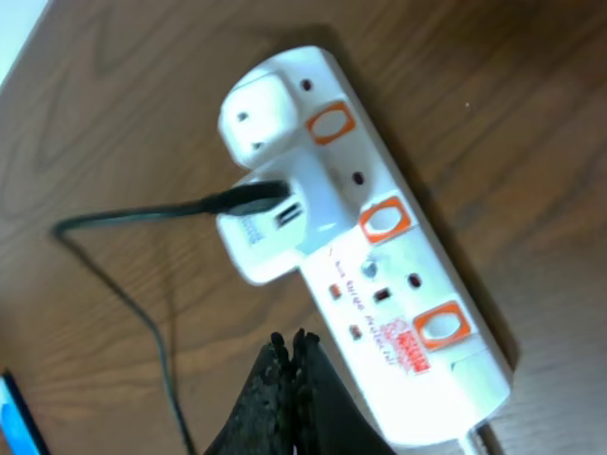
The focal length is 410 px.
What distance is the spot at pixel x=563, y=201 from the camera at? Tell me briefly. The camera is 7.2in from the spot at pixel x=563, y=201.
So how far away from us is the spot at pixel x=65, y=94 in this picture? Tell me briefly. That's 14.1in.
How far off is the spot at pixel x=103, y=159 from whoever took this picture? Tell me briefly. It's about 13.4in away.
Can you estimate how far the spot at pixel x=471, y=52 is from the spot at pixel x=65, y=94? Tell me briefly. It's about 13.4in.
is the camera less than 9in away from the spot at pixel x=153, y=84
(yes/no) No
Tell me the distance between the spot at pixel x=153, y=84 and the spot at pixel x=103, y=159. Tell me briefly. Estimated: 3.5in.
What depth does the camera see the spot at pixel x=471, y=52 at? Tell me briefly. Maybe 7.6in.
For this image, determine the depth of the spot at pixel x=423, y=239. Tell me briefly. It's 7.6in away.
